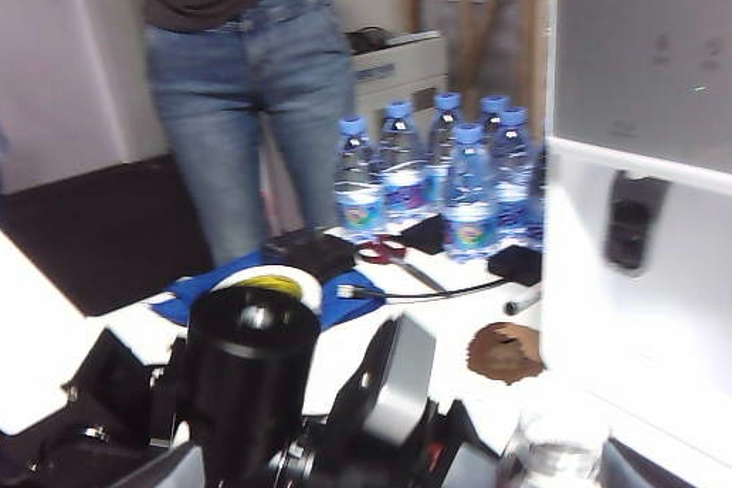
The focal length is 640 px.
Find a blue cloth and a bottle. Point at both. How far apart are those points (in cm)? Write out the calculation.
Blue cloth: at (338, 309), depth ≈ 69.8 cm
Bottle: at (470, 203), depth ≈ 76.4 cm
Gap in the image plane ≈ 19.5 cm
Depth gap = 76.4 - 69.8 = 6.6 cm
Straight-line distance = sqrt(gap in the image plane^2 + depth gap^2) = sqrt(19.5^2 + 6.6^2) = 20.6 cm
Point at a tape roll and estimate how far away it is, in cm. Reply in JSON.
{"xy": [271, 274], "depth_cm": 71.9}
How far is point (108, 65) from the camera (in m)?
3.140
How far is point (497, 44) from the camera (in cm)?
241.9
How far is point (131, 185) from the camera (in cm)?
344.2
